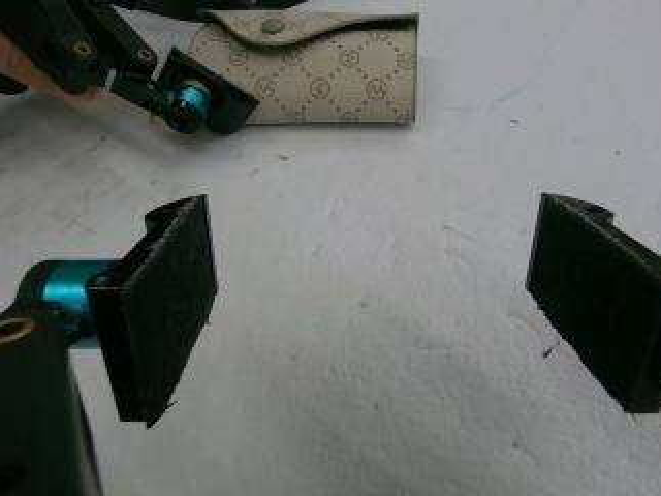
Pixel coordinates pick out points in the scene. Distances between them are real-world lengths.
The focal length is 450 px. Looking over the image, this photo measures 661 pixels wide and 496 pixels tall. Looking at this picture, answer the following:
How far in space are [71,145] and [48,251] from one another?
7.0 cm

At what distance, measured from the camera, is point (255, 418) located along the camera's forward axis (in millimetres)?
128

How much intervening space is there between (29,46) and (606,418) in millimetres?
223

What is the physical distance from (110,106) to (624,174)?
241mm

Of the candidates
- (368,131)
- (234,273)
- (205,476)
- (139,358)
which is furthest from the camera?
(368,131)

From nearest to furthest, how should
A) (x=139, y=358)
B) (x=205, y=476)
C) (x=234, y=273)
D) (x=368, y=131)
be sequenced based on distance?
(x=139, y=358) → (x=205, y=476) → (x=234, y=273) → (x=368, y=131)

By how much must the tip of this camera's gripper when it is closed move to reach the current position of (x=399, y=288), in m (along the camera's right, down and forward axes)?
(0.013, 0.005, 0.038)

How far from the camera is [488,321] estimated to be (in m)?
0.139

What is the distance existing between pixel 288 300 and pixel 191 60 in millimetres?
114

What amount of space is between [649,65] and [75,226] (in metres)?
0.268

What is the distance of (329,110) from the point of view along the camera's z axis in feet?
0.664

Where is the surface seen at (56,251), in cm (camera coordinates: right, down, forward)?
(-10.5, 0.1, 17.1)

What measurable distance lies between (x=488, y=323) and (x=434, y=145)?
0.085m

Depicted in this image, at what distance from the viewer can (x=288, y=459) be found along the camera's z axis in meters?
0.120

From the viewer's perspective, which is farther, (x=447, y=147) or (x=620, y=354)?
(x=447, y=147)

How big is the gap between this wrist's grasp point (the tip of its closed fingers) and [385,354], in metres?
0.034

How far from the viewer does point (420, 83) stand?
0.721 feet

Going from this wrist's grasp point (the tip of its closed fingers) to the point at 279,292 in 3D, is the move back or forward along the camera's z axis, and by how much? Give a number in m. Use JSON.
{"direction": "forward", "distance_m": 0.042}

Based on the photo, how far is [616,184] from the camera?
0.168m

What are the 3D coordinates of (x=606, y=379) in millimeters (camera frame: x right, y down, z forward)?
(52, 25, 84)

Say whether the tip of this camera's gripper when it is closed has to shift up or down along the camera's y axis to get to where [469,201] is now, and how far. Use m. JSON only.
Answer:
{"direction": "up", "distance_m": 0.026}

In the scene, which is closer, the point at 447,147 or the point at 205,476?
the point at 205,476

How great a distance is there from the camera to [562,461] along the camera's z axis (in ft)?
0.370

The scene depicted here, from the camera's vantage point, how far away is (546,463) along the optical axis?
0.113 metres

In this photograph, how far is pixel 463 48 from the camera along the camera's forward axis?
0.769ft

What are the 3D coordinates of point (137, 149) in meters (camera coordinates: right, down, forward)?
(-0.090, -0.046, 0.209)

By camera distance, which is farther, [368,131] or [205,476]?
[368,131]
